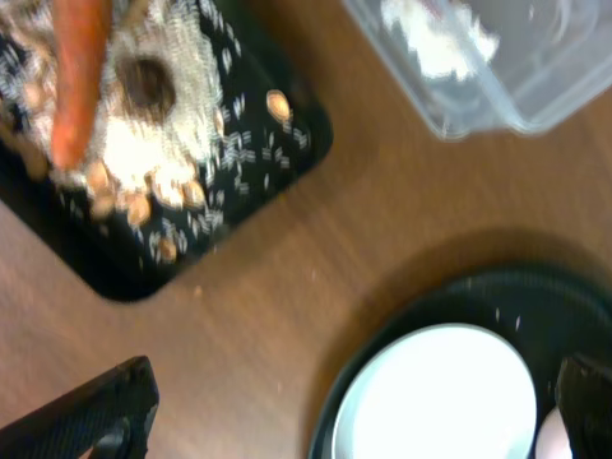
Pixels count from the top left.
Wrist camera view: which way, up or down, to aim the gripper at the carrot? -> up
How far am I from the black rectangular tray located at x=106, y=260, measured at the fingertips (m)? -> 0.259
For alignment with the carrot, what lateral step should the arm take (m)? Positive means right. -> -0.171
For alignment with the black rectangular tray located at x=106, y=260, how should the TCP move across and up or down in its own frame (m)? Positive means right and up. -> -0.176, -0.072
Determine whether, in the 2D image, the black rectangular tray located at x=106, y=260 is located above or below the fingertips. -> above
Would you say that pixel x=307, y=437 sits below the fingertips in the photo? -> yes
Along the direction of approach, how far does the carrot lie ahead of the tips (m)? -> 0.192
